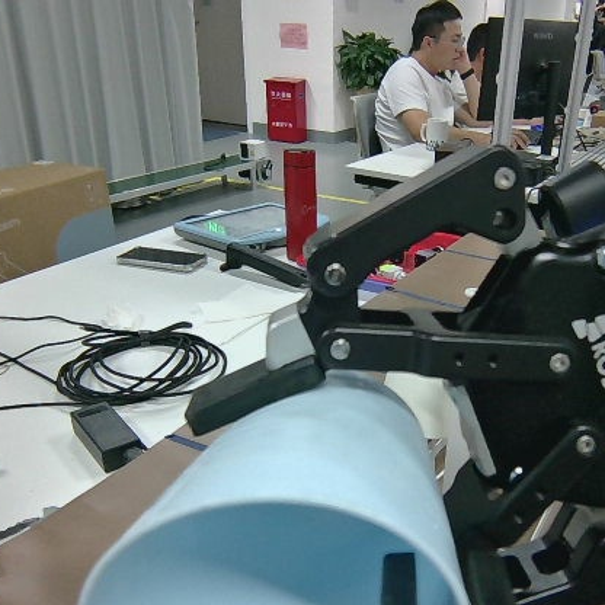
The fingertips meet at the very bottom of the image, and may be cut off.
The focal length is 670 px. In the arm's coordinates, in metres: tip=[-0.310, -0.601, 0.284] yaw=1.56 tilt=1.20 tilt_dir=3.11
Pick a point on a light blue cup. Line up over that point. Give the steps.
Light blue cup: pixel (256, 556)
Going straight down, the gripper lands at: (452, 593)
Gap right in the picture ≈ -0.053 m
Gap up in the picture ≈ 0.028 m
Picture right, in the arm's axes = (cos(yaw), sin(yaw)) = (cos(1.56), sin(1.56)) = (0.011, 1.000)
Picture up, in the arm's axes = (-sin(yaw), cos(yaw)) = (-1.000, 0.011)
Move = gap right × picture right + gap up × picture up = -0.053 × (0.011, 1.000) + 0.028 × (-1.000, 0.011) = (-0.029, -0.053) m
New position = tip + move = (-0.310, -0.601) + (-0.029, -0.053) = (-0.339, -0.654) m
Distance to move = √((-0.029)² + (-0.053)²) = 0.060 m
Already lined up (within 0.02 m)? 0.060 ≥ 0.02, so no
